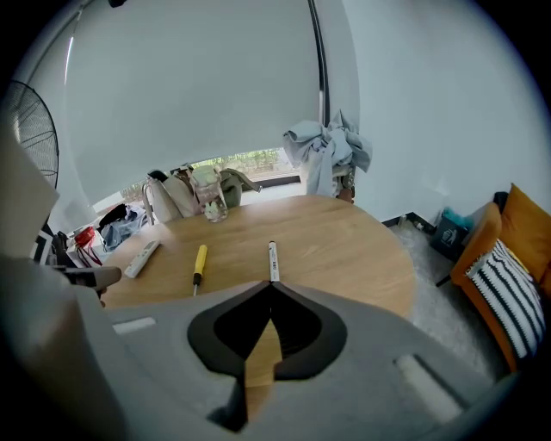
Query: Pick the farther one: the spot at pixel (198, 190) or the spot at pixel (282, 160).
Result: spot at pixel (282, 160)
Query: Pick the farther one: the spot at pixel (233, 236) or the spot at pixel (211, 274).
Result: spot at pixel (233, 236)
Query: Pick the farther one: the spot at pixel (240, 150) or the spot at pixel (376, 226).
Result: spot at pixel (240, 150)
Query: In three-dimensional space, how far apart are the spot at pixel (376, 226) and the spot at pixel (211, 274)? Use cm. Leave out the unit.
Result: 45.0
